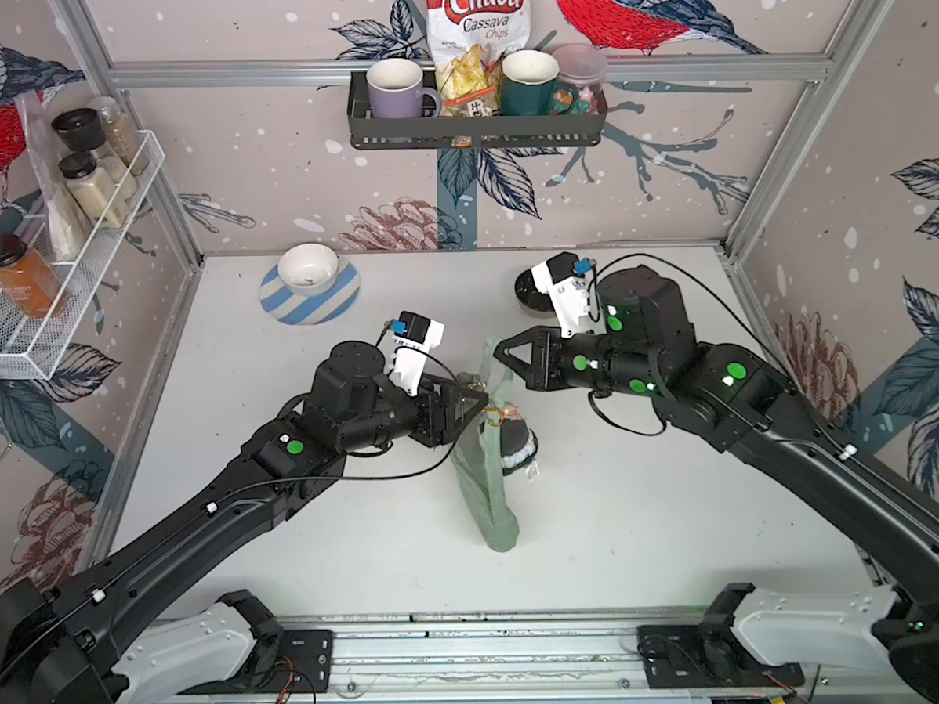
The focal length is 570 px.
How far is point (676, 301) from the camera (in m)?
0.50
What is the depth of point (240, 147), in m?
1.09
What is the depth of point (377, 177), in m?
1.17
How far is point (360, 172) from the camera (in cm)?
113.9
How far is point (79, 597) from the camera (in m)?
0.42
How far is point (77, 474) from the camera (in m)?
0.89
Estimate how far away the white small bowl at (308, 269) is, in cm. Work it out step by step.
Opposite edges: (277, 269), (338, 269)
Real size ≈ 12.0 cm
Apparent size = 338 - 277 = 61 px
Distance from the camera = focal length · real size / apparent size = 570 · 12.0 / 61 = 112.1 cm
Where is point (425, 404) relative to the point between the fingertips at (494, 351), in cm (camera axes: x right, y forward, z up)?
-8.2, -4.6, -5.5
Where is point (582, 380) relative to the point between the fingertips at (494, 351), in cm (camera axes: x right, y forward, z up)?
7.9, -9.8, -2.1
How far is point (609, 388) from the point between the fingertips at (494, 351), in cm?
15.4
